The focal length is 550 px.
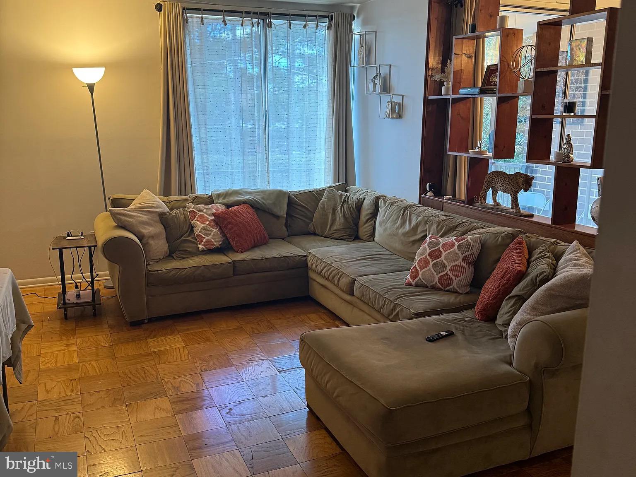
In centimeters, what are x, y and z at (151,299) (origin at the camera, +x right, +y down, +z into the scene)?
(-118, 43, 391)

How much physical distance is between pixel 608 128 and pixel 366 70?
518 centimetres

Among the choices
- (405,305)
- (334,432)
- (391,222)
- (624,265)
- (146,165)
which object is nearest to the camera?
(624,265)

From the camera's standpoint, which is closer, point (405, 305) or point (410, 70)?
point (405, 305)

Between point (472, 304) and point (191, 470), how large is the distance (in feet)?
5.64

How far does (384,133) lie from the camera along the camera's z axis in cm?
541

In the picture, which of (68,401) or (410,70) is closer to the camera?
(68,401)

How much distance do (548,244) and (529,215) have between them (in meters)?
0.91

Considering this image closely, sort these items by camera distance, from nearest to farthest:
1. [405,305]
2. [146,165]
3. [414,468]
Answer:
[414,468]
[405,305]
[146,165]

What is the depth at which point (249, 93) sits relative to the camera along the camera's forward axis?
17.5ft

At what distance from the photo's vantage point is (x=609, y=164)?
24.4 inches

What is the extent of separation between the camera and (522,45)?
422 cm

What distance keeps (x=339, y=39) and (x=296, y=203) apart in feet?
6.17

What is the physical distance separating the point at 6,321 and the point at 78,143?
274 cm

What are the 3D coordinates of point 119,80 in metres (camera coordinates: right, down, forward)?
(-1.73, -1.37, 4.81)

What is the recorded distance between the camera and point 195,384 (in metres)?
3.04

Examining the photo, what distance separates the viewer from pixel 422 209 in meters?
4.05

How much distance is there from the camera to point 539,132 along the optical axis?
358cm

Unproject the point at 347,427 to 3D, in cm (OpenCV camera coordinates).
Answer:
(12, 79, 231)

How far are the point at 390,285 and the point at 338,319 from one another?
798mm

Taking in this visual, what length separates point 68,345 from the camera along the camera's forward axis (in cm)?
356

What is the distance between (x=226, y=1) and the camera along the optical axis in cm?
515

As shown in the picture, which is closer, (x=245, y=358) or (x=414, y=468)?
(x=414, y=468)
